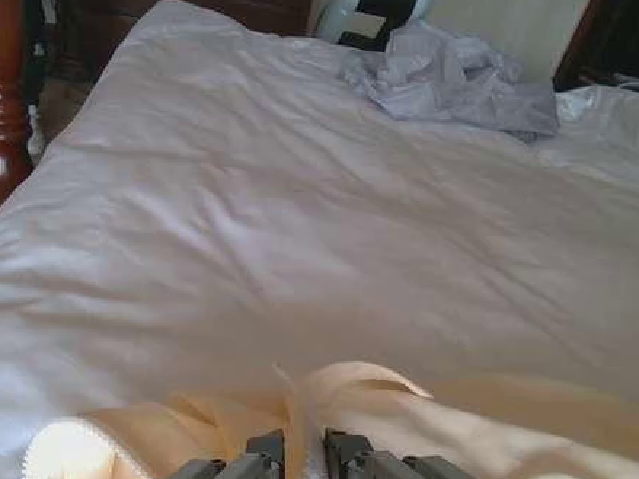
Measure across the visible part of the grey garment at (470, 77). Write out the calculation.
Physical span ≈ 40.0 cm
Edge pixels: (350, 62), (550, 88)
Span in the image = √((550 − 350)² + (88 − 62)²) = 202 px
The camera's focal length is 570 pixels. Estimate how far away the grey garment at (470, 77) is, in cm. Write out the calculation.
Distance from the camera = focal length × physical span / span in the image = 570 × 40.0 / 202 = 112.9 cm
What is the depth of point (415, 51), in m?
1.052
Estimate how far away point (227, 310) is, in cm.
46.6
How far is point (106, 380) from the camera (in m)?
0.360
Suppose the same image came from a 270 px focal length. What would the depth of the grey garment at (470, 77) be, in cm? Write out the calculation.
Distance from the camera = focal length × physical span / span in the image = 270 × 40.0 / 202 = 53.5 cm
